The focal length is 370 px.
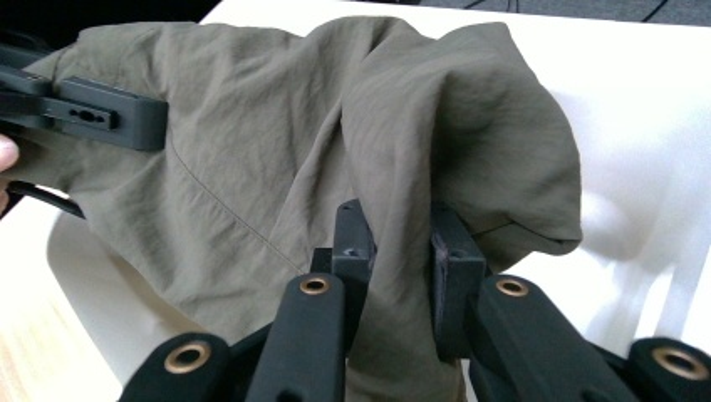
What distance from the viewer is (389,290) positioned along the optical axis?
2.89 inches

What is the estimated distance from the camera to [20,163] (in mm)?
165

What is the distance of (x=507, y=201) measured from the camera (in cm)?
9.1

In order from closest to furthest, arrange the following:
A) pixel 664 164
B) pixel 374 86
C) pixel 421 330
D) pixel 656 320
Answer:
pixel 421 330 → pixel 374 86 → pixel 656 320 → pixel 664 164

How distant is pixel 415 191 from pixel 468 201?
0.082 ft

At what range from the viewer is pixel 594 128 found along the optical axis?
8.83 inches

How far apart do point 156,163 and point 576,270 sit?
214mm

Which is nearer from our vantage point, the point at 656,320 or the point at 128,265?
the point at 656,320

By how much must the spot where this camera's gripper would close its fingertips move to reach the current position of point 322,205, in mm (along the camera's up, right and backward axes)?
(5, -20, -19)

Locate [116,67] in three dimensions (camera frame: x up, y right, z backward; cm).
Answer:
(6.2, -11.0, -16.7)

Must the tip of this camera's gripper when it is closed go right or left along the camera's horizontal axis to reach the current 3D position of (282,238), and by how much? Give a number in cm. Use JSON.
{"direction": "left", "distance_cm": 3.6}

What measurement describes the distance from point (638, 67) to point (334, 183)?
0.766 ft

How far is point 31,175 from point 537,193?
0.21 metres

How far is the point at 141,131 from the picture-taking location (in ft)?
0.53

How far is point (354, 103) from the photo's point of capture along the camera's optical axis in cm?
10.0

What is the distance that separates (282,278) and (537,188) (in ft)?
0.32

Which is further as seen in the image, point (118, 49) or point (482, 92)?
point (118, 49)

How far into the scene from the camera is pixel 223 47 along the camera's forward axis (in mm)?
163

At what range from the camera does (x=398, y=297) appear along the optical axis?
2.90 inches

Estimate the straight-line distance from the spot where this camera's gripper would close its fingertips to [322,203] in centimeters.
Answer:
2.8

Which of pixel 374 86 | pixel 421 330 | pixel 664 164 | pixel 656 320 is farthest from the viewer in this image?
pixel 664 164

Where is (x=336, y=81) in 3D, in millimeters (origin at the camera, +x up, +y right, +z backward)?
(48, -7, -145)

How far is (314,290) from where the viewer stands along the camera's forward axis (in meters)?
0.07

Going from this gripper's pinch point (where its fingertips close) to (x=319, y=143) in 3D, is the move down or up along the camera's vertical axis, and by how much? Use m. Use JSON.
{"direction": "up", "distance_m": 0.027}

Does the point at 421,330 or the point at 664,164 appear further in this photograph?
the point at 664,164

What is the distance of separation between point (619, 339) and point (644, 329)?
1.2cm

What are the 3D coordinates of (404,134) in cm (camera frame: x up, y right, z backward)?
(1.4, 1.0, -7.6)
